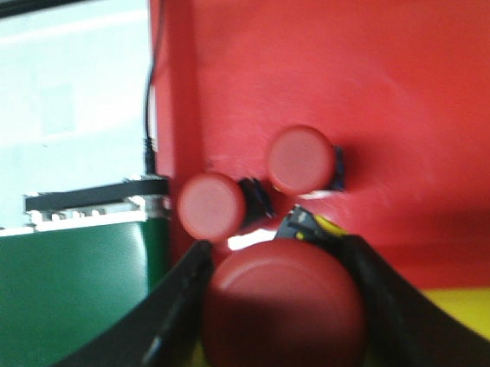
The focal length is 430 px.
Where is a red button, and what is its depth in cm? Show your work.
Pixel: (300, 154)
Edges: (300, 125), (300, 194)
Apparent size = 194 - 125 = 69 px
Real size ~ 3.7 cm
Depth = focal length * real size / apparent size = 430 * 3.7 / 69 = 23.1 cm
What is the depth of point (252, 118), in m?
0.312
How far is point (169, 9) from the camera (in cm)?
31.1
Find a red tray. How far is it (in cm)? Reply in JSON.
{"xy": [416, 61], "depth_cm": 29.5}
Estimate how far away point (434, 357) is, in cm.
6.3
